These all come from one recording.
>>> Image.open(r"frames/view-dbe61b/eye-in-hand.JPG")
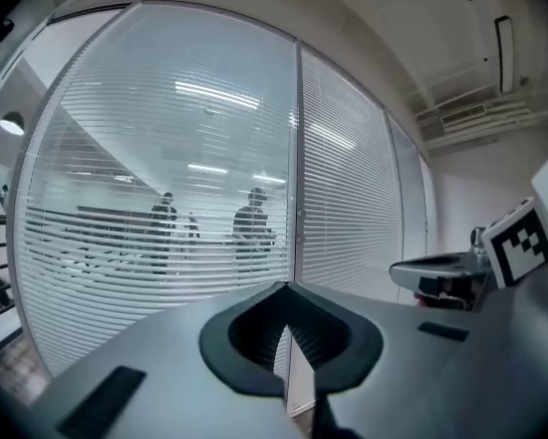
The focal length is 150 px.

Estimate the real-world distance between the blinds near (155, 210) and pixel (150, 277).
approx 191 millimetres
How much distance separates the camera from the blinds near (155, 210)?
Approximately 368 millimetres.
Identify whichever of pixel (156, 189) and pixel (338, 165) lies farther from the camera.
It would be pixel (338, 165).
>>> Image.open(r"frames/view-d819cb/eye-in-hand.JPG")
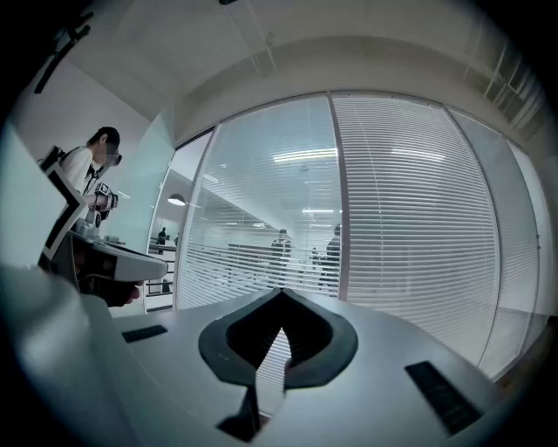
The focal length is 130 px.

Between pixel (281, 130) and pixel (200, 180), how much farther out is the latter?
Around 136 millimetres deeper.
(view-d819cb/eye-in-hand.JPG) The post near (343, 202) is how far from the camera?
Depth: 545 millimetres.
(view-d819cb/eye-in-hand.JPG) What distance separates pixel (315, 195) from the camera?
Roughly 606 millimetres from the viewpoint.
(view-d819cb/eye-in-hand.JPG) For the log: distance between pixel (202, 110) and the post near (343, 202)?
1875 millimetres
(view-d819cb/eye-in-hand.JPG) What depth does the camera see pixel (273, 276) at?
I'd estimate 580 millimetres.
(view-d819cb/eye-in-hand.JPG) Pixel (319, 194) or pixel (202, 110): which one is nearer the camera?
Pixel (319, 194) is closer.
